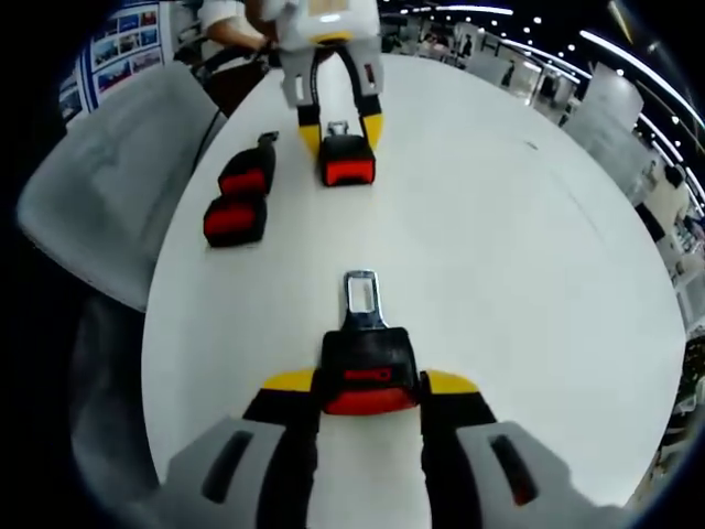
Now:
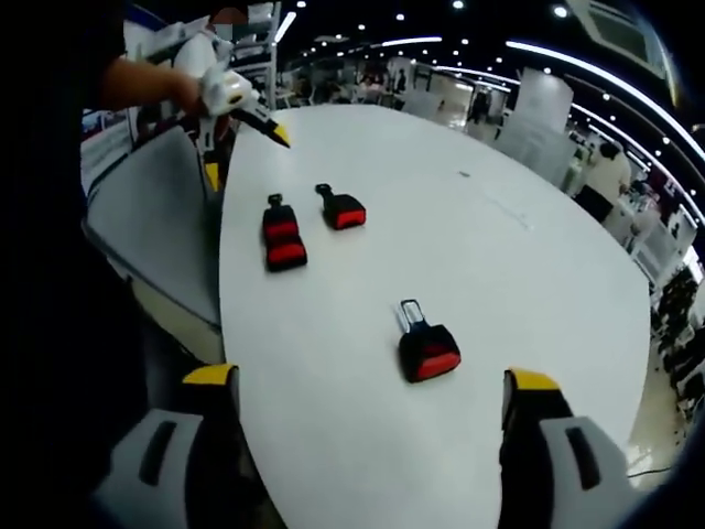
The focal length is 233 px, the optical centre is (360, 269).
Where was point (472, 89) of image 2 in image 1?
[540, 71]
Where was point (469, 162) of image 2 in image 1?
[537, 135]
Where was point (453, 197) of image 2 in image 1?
[516, 171]
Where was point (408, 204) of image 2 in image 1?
[451, 165]
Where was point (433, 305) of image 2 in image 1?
[446, 357]
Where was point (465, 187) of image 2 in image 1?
[532, 163]
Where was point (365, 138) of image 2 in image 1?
[414, 84]
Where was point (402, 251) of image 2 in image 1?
[423, 240]
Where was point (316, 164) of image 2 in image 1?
[341, 102]
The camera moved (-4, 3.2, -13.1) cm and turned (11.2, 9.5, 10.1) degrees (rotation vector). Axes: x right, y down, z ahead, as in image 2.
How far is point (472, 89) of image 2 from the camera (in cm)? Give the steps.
Same point in image 1: (540, 71)
Lens distortion: too large to triangulate
Estimated depth ≈ 289.2 cm
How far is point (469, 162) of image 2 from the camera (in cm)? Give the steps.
Same point in image 1: (537, 135)
Lens distortion: too large to triangulate
Estimated depth ≈ 68.3 cm
